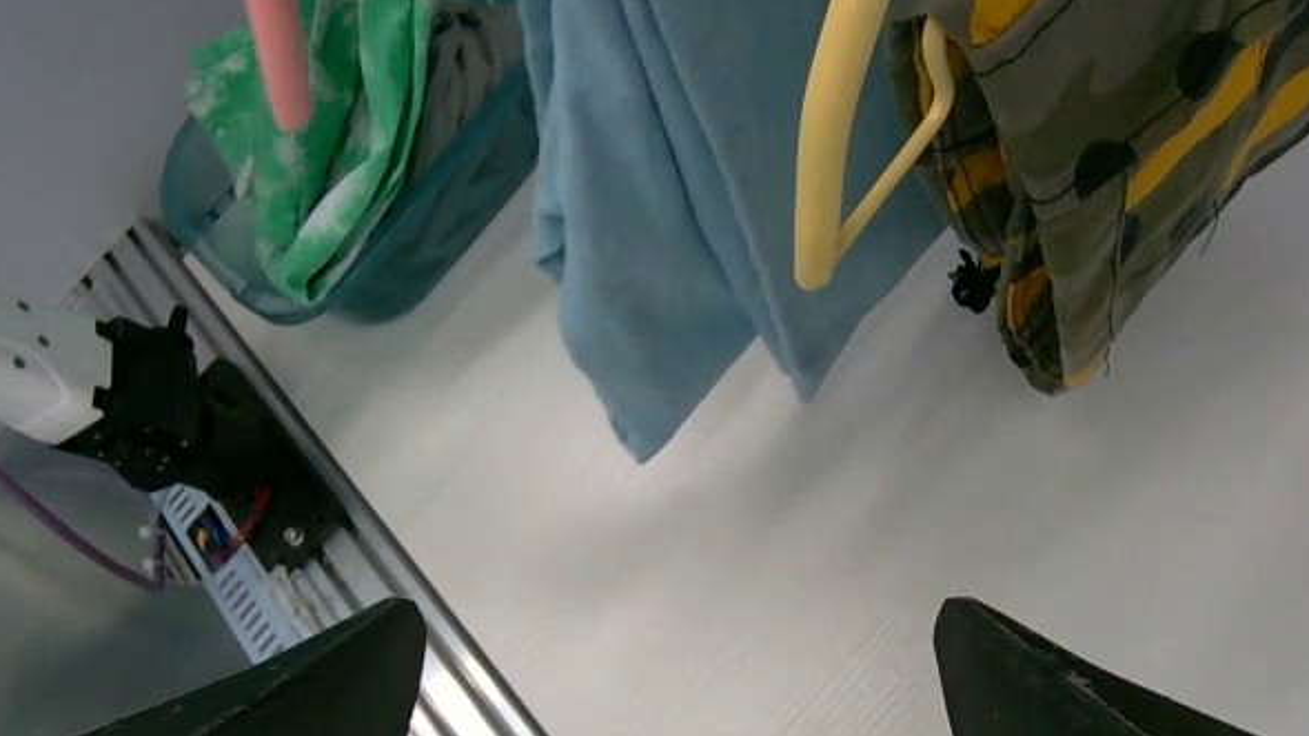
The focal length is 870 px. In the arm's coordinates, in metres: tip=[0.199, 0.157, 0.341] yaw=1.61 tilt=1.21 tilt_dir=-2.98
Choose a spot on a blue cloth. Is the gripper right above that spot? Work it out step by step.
Blue cloth: at (666, 65)
Going straight down, the gripper lands at: (886, 726)
Gap right in the image ≈ -0.021 m
Gap up in the image ≈ 0.171 m
Image right, in the arm's axes = (cos(yaw), sin(yaw)) = (cos(1.61), sin(1.61)) = (-0.039, 0.999)
Image up, in the arm's axes = (-sin(yaw), cos(yaw)) = (-0.999, -0.039)
Move = gap right × image right + gap up × image up = -0.021 × (-0.039, 0.999) + 0.171 × (-0.999, -0.039) = (-0.170, -0.028) m
Target = tip + move = (0.199, 0.157) + (-0.170, -0.028) = (0.029, 0.129) m
Distance to move = √((-0.170)² + (-0.028)²) = 0.172 m
Lined up (within 0.02 m)? 0.172 ≥ 0.02, so no
